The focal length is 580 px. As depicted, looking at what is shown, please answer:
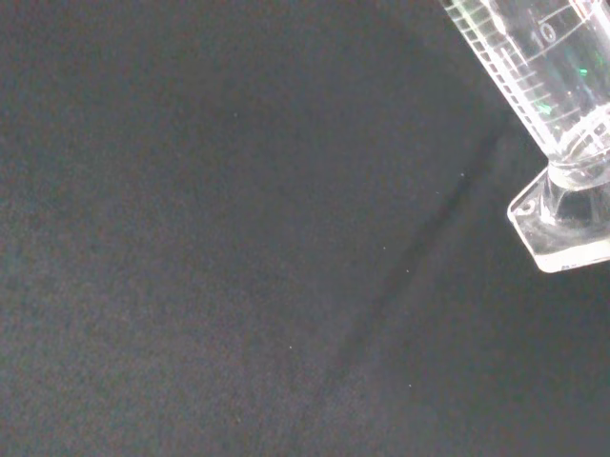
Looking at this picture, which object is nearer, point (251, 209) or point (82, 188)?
point (82, 188)

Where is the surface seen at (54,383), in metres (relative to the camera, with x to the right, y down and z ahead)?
(-0.112, 0.068, 0.259)

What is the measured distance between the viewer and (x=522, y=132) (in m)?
0.310

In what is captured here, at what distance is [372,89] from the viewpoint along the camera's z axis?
11.18 inches

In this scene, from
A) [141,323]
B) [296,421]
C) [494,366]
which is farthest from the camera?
[494,366]

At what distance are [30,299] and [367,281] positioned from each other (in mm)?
156

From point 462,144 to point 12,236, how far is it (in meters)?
0.216

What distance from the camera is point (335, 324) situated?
0.294 meters

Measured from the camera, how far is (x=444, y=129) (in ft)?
0.975

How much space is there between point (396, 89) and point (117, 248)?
5.99 inches

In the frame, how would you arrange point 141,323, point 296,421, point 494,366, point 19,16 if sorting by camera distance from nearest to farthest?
point 19,16 → point 141,323 → point 296,421 → point 494,366

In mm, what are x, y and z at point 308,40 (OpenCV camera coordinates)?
(0, -88, 272)

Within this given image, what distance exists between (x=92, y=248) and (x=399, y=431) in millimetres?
183

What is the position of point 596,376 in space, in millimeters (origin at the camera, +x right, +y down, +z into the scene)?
(169, 86, 344)

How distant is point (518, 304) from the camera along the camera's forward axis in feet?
1.060

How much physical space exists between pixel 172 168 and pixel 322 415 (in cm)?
14.5

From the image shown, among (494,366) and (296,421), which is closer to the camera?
(296,421)

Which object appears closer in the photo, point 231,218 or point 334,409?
point 231,218

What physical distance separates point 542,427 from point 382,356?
113mm

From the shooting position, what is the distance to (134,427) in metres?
0.272

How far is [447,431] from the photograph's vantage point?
12.60 inches

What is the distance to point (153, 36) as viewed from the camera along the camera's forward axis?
0.253 m

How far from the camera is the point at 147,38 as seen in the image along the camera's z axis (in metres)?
0.253
